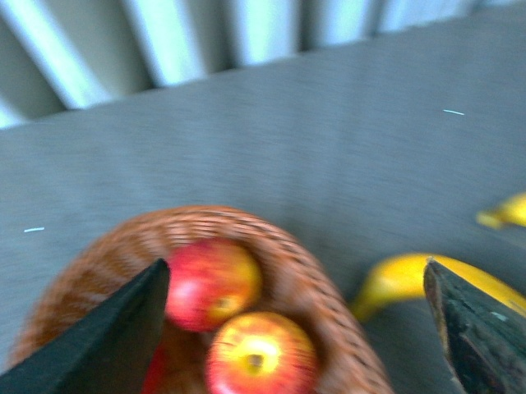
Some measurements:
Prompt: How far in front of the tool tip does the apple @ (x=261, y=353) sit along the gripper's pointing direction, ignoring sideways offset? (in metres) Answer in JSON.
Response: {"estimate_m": 0.055}

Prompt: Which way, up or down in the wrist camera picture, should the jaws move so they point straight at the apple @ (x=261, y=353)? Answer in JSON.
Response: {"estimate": "down"}

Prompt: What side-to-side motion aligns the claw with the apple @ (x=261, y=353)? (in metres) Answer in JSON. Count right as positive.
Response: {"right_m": -0.009}

